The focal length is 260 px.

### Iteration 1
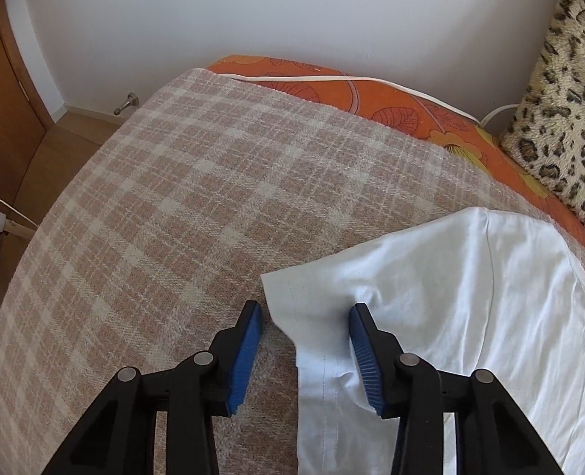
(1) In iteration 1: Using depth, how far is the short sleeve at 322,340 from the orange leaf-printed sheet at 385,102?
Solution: around 22.0 centimeters

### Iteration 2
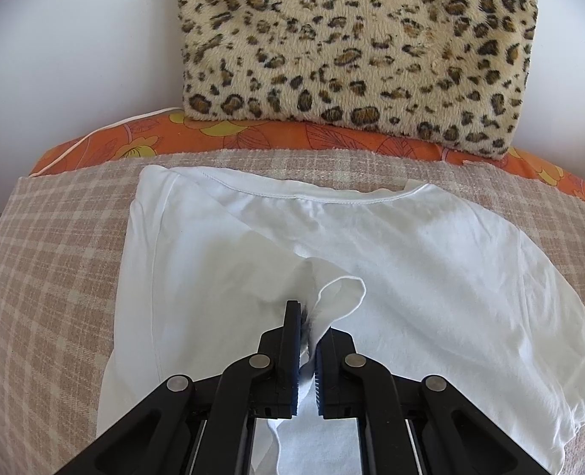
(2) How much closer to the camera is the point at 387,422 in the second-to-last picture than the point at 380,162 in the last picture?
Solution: 11.1 centimeters
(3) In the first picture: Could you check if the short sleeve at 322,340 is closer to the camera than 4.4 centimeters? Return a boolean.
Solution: false
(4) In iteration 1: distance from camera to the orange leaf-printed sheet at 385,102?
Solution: around 21.7 centimeters
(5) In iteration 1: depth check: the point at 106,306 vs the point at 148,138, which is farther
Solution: the point at 148,138
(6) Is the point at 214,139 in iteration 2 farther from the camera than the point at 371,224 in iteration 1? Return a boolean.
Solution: true
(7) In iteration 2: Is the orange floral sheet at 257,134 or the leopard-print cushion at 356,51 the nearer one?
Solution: the leopard-print cushion
